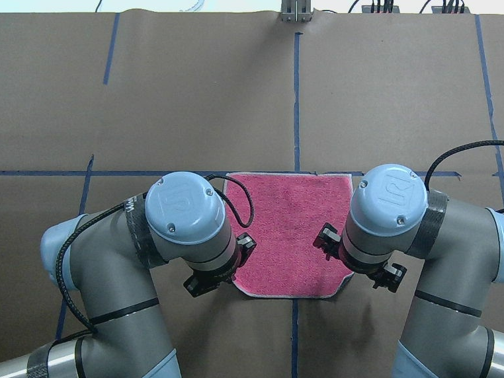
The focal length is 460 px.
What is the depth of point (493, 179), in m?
0.895
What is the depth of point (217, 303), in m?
0.806
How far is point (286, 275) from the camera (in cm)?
81.9
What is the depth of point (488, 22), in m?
1.031
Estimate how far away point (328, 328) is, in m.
0.794
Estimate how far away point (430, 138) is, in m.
0.930
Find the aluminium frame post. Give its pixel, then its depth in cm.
(295, 6), 99.1 cm
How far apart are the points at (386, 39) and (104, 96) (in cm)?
61.3
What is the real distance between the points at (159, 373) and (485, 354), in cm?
34.3
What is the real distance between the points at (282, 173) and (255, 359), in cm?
34.9
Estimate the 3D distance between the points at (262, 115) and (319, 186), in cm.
19.6
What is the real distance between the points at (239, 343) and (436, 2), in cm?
95.6
